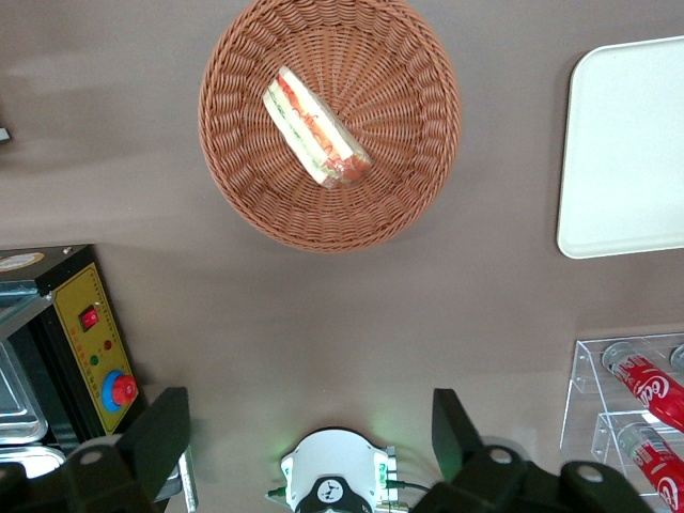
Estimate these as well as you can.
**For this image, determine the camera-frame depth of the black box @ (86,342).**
That's 54.0 cm.

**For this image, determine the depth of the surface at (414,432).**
That's 71.2 cm.

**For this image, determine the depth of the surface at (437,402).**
That's 13.7 cm.

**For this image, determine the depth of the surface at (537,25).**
That's 46.8 cm.

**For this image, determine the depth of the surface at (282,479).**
That's 75.9 cm.

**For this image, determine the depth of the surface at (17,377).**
That's 49.4 cm.

